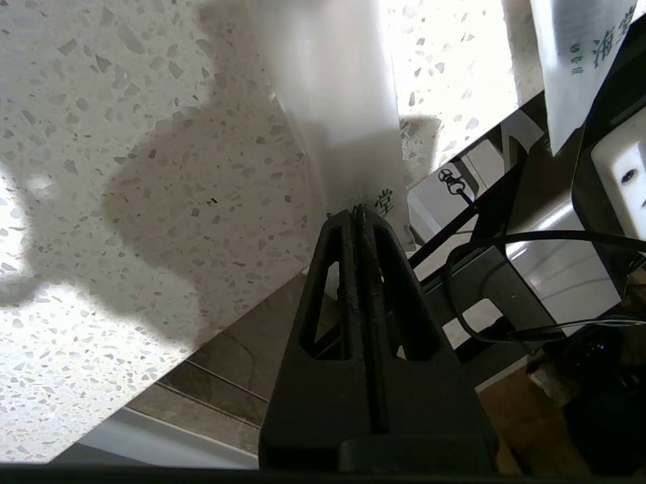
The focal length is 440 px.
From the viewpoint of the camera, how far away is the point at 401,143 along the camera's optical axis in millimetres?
148

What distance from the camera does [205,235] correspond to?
15.3cm

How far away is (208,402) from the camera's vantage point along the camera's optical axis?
0.647m

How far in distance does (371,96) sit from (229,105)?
4.1cm

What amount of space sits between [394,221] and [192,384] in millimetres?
579

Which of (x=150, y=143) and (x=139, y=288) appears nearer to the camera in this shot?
(x=150, y=143)

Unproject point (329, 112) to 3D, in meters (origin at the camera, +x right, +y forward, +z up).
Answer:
(0.002, 0.124, 0.037)

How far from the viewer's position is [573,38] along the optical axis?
0.118m

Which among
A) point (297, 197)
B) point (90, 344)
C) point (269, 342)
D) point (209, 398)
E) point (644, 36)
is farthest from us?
point (269, 342)

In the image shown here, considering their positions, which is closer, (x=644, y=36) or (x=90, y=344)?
(x=90, y=344)

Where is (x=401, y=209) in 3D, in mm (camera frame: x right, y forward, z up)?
(26, 149, 11)

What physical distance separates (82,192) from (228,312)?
0.072m

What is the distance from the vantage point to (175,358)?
0.616 feet

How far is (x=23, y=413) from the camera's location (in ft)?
0.616

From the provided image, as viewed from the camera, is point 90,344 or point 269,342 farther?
point 269,342

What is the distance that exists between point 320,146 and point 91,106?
2.52 inches

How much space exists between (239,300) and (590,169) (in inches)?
9.63

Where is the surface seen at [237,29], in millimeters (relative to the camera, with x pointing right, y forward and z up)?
(-23, 115, 56)

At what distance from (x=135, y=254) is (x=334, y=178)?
75 millimetres

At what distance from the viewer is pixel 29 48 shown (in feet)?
0.354

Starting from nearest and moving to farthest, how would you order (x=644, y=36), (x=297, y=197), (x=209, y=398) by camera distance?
(x=297, y=197)
(x=644, y=36)
(x=209, y=398)

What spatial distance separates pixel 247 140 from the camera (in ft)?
0.442

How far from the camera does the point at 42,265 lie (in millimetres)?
146
